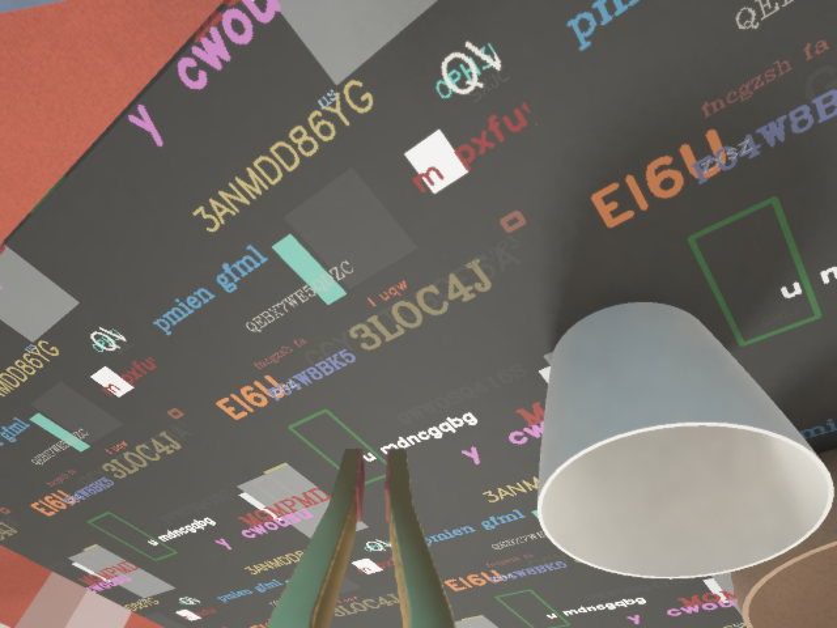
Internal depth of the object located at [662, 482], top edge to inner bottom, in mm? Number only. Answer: 78
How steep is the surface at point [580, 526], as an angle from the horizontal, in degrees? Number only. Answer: 83
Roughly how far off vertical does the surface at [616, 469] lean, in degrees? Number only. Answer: 9
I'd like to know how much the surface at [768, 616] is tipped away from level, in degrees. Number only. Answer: 83
